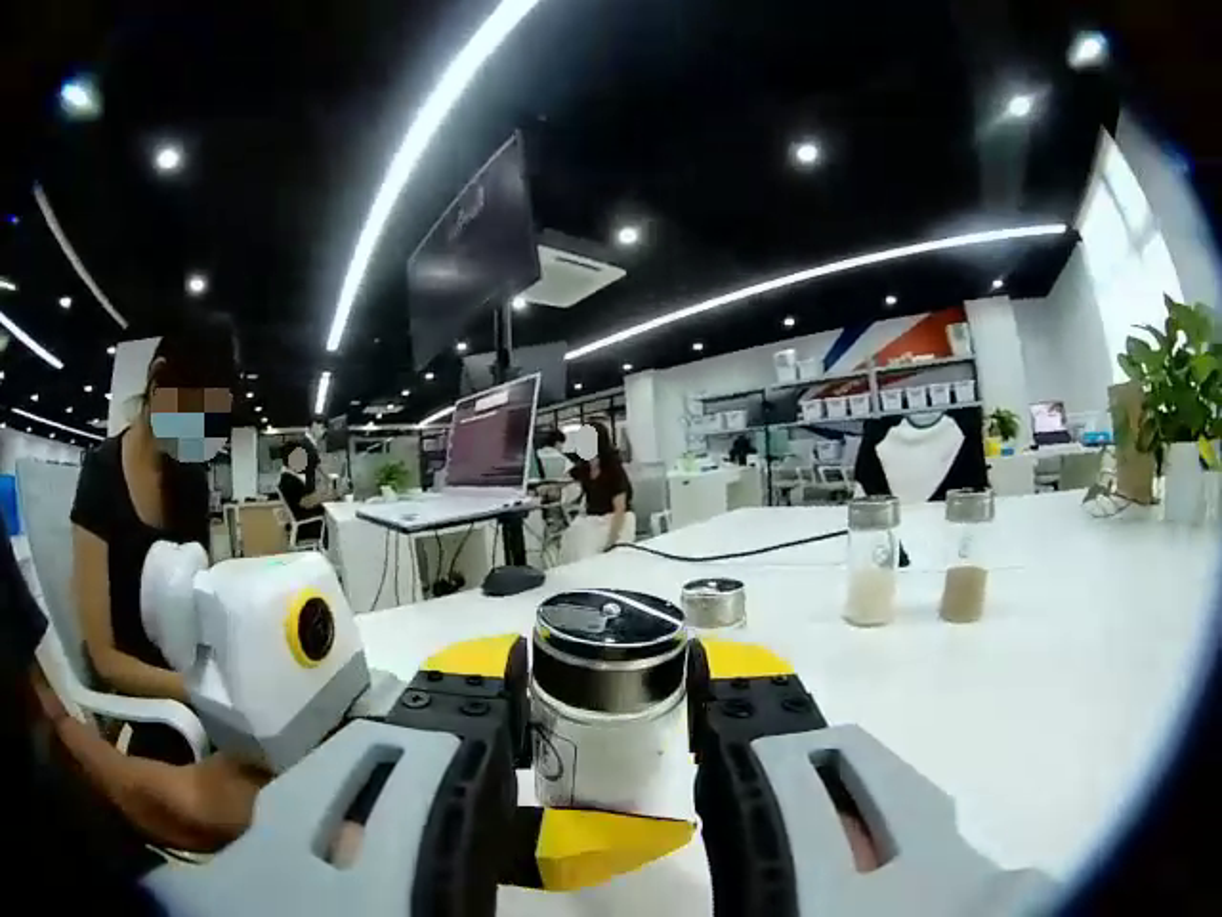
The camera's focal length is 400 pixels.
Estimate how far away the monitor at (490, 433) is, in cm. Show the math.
Real size ≈ 21.7 cm
Opposite edges: (484, 486), (496, 387)
Size in pixels = √((496 - 484)² + (486 - 387)²) = 100 px
Distance from the camera = focal length × real size / size in pixels = 400 × 21.7 / 100 = 86.8 cm
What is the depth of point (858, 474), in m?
1.11
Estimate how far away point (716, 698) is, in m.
0.07
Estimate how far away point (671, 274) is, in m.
3.81
